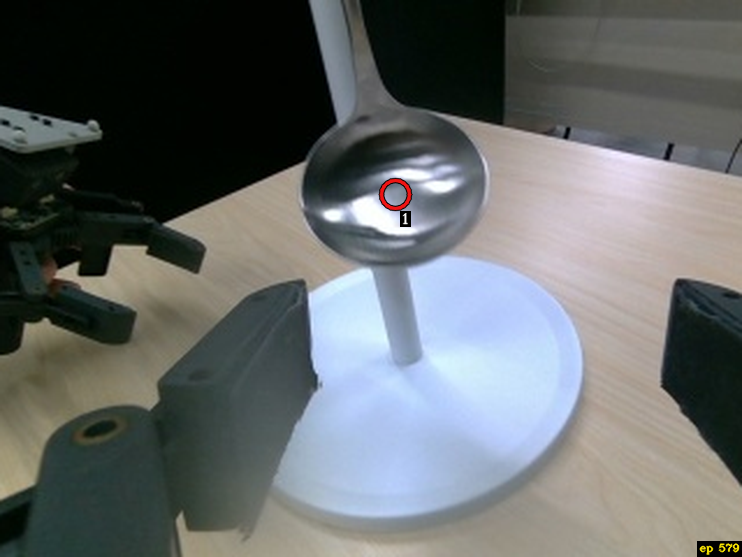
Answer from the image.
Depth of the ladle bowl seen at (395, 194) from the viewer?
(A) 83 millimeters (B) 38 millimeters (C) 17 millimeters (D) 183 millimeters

D

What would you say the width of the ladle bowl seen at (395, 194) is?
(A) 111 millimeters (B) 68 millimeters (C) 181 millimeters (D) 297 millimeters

B

